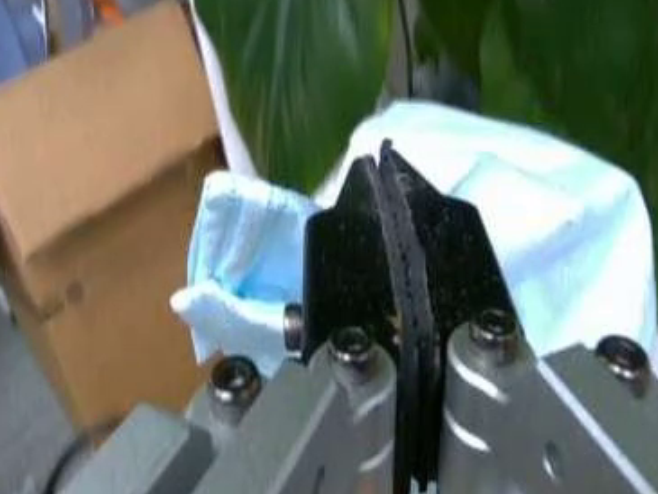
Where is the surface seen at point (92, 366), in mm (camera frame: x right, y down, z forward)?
(-363, 137, 904)

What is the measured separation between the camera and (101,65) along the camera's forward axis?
2.716 ft

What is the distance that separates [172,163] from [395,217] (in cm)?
78.5

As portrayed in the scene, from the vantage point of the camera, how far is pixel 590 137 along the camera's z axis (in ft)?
1.164

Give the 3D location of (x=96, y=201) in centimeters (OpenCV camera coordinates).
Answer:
(-32.4, -4.8, 80.8)

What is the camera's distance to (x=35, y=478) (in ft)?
3.656

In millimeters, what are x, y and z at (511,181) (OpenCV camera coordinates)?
(49, -13, 159)

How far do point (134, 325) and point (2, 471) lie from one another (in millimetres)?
477

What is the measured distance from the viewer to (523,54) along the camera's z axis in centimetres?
36.9

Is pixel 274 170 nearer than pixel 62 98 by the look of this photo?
Yes

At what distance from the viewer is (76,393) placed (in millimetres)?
893

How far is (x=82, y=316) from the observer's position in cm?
88.2

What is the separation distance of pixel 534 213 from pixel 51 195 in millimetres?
764

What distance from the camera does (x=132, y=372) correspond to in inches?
37.13

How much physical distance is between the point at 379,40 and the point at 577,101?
5.22 inches

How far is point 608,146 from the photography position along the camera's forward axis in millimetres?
348

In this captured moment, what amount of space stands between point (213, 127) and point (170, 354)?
297 millimetres

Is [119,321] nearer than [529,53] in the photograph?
No

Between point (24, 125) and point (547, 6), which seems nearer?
point (547, 6)

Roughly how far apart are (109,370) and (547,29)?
0.780m

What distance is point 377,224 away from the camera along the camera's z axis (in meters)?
0.122
